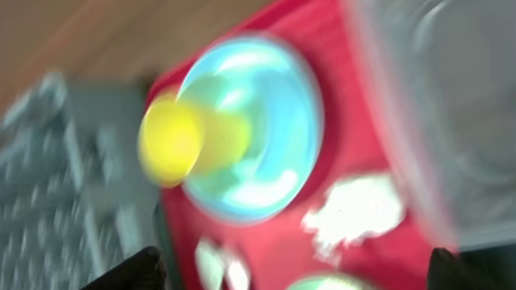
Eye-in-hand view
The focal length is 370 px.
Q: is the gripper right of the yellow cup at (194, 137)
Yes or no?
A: yes
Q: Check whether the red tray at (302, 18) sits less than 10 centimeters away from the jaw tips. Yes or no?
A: no
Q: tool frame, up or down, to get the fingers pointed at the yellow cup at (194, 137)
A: down
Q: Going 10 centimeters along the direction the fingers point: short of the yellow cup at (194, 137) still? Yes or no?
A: yes
